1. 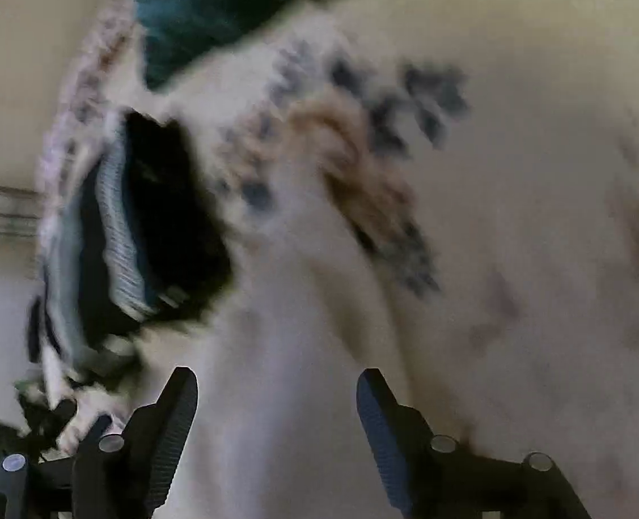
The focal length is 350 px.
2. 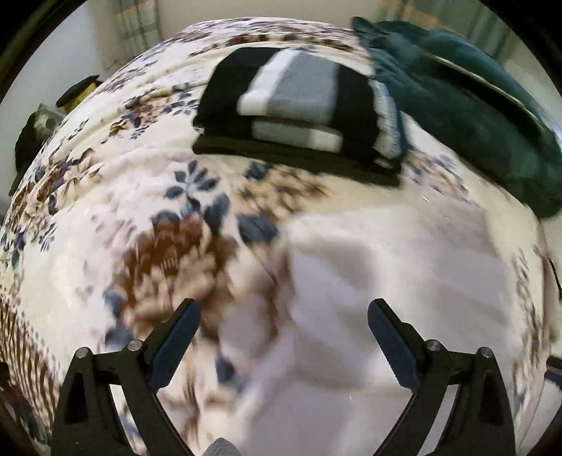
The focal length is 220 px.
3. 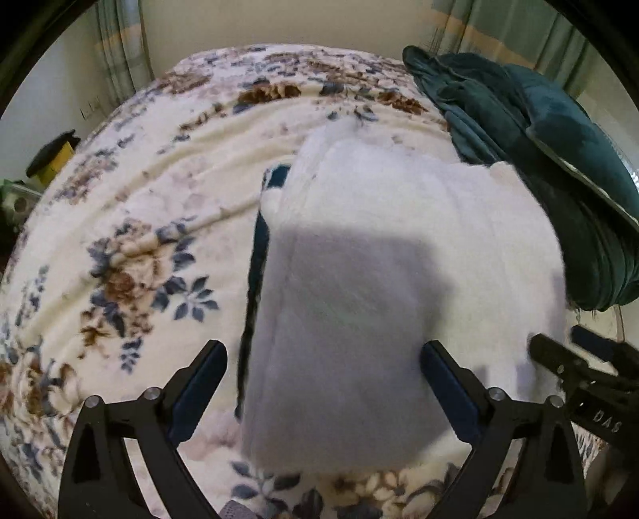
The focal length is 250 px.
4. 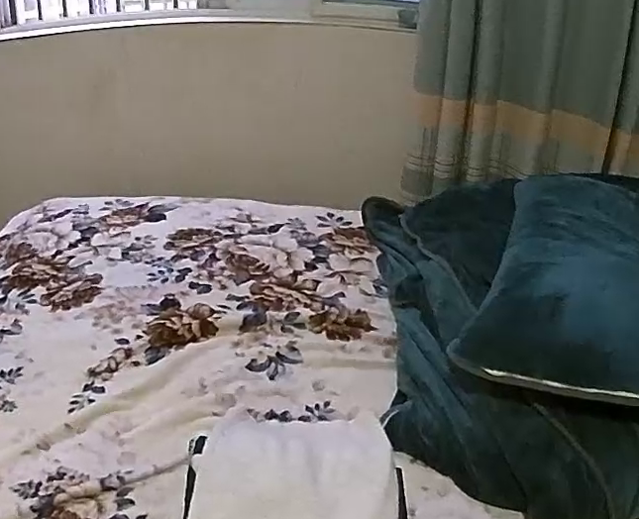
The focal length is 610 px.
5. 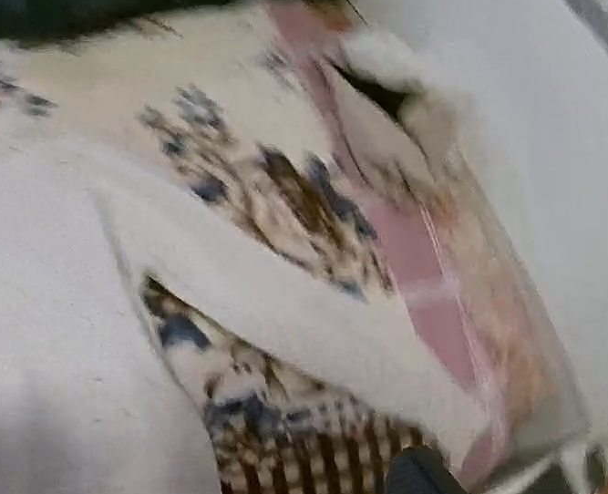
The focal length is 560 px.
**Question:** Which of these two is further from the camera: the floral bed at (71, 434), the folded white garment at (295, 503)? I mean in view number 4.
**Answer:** It would be the floral bed.

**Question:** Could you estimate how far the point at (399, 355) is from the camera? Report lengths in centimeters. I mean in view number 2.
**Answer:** Close to 6.8 centimeters.

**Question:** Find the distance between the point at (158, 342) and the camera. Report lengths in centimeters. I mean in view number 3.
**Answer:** 23.3 centimeters.

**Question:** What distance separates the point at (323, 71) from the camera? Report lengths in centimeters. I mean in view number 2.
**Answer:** Roughly 22.4 centimeters.

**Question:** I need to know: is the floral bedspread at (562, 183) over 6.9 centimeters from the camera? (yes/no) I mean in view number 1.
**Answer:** Yes.

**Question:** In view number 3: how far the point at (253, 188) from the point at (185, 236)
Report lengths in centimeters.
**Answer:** I get 12.1 centimeters.

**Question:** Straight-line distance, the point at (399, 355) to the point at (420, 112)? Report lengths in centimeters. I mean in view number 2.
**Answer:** My estimate is 49.7 centimeters.

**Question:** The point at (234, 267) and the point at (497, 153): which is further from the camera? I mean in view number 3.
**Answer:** Farther: the point at (497, 153)

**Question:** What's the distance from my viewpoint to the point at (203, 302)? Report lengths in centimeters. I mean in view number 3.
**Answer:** 26.1 centimeters, roughly.

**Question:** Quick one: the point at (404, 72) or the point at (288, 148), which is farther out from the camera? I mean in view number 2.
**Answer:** I'd go with the point at (404, 72).

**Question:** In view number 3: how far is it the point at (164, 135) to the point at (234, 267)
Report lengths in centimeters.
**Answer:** The distance is about 38.2 centimeters.

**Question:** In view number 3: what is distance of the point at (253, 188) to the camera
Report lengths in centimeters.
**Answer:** That's 34.0 centimeters.

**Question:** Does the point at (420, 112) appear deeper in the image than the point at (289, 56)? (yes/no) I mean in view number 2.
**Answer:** Yes.

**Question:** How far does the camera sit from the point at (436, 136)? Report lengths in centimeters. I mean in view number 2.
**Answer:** Looks like 33.8 centimeters.

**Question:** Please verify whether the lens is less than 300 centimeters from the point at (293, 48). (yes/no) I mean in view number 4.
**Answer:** Yes.

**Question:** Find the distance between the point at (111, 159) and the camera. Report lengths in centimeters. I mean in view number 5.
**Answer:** It's roughly 66.5 centimeters from the lens.

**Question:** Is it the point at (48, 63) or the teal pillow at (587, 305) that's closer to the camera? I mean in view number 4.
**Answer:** Going with the teal pillow at (587, 305).

